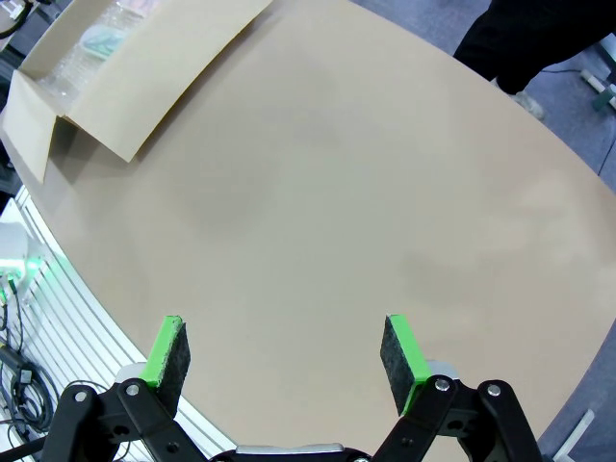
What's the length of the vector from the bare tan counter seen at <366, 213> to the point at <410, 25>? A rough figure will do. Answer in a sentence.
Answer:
A straight line from the bare tan counter seen at <366, 213> to the point at <410, 25> would be 1.49 m long.
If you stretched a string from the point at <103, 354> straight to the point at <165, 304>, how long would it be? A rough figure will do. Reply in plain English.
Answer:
Straight-line distance, the point at <103, 354> to the point at <165, 304>: 0.31 m.
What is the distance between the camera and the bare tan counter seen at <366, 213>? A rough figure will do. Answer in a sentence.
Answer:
The bare tan counter seen at <366, 213> has a depth from the camera of 0.41 m.
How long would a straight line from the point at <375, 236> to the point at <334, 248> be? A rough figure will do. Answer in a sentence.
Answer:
The estimated distance from the point at <334, 248> to the point at <375, 236> is 0.05 m.
